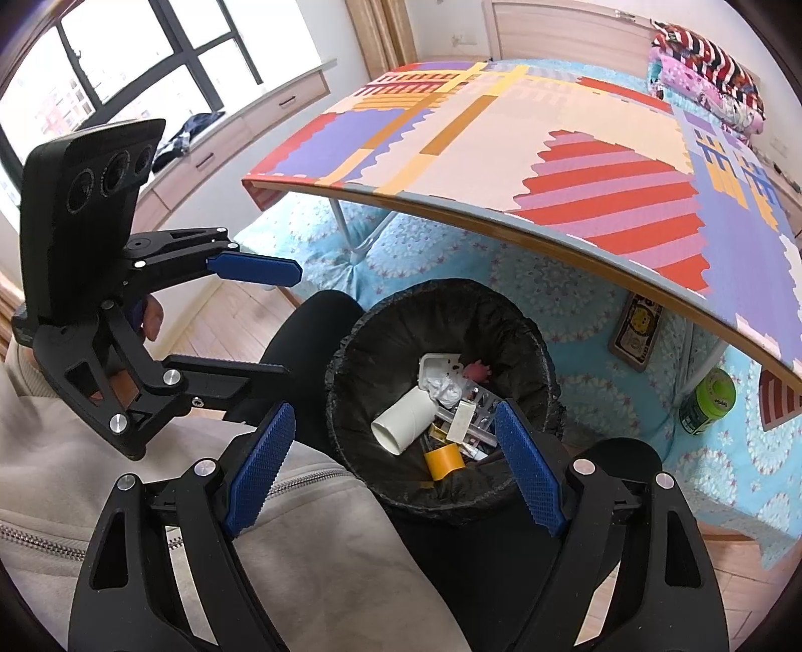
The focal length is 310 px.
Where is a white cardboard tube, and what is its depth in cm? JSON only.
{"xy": [404, 419], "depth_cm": 38.4}
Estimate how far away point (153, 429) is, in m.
0.077
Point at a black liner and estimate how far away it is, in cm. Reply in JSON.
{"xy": [361, 351], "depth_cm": 35.3}
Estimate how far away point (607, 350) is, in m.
0.391
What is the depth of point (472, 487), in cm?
26.0
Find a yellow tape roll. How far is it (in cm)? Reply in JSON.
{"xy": [444, 462], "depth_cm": 37.0}
